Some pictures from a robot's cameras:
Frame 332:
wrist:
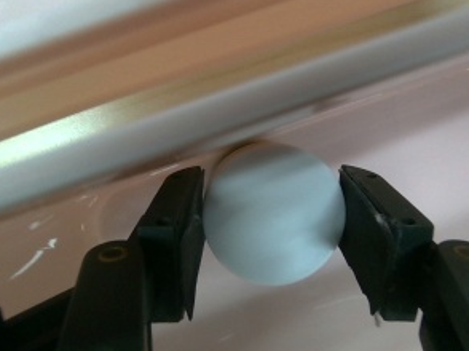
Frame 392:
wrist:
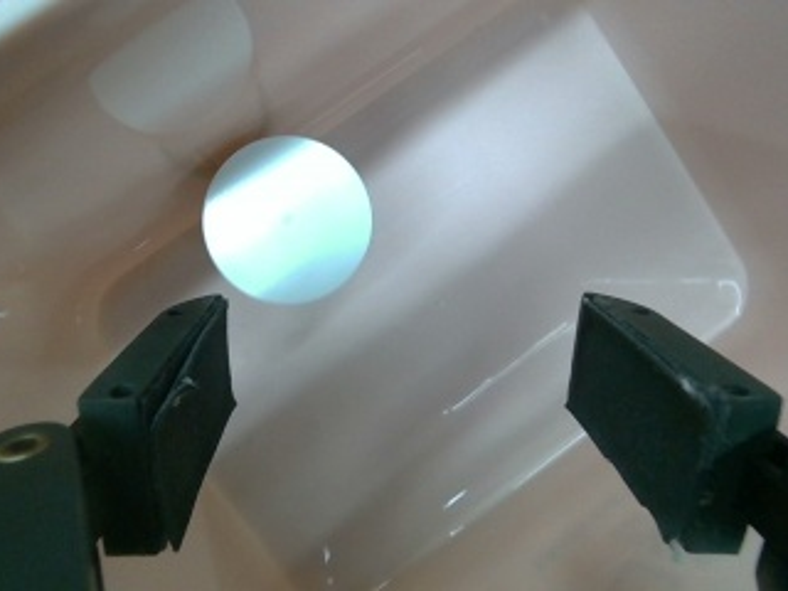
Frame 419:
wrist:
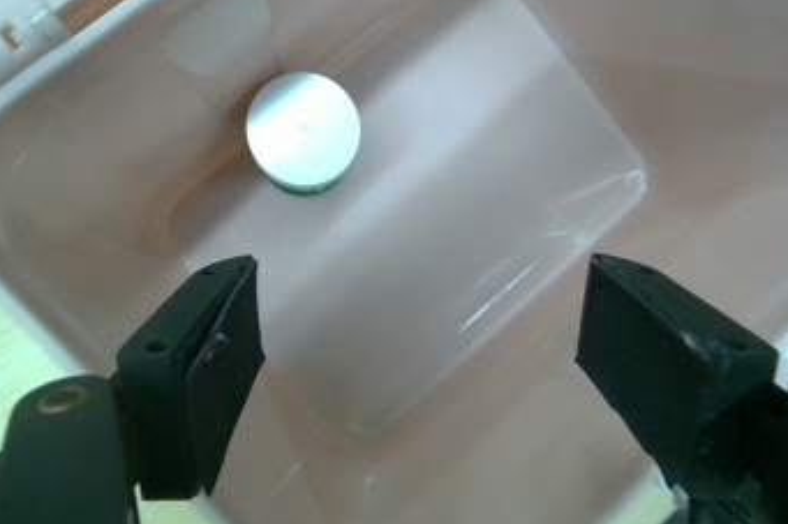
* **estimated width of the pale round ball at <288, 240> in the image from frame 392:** 4.0 cm
